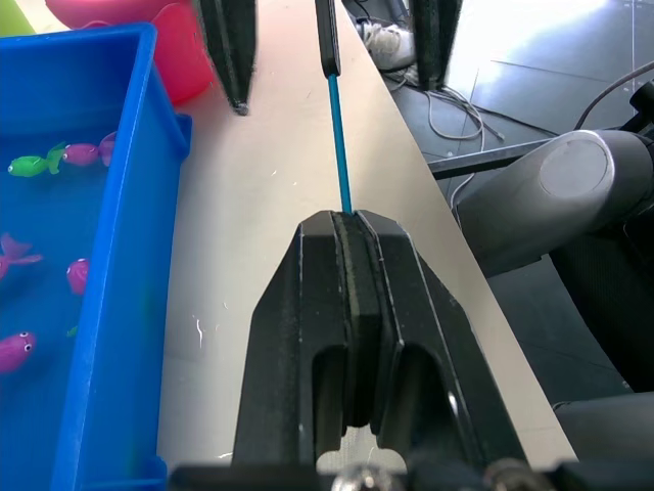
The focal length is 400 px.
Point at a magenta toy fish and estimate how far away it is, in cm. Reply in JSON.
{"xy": [16, 347], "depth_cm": 20.4}
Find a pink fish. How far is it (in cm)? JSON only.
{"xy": [83, 153], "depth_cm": 26.7}
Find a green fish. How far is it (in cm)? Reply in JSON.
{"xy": [24, 166], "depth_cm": 26.1}
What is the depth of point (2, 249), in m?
0.236
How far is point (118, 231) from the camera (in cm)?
16.5
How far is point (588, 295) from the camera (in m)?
0.417
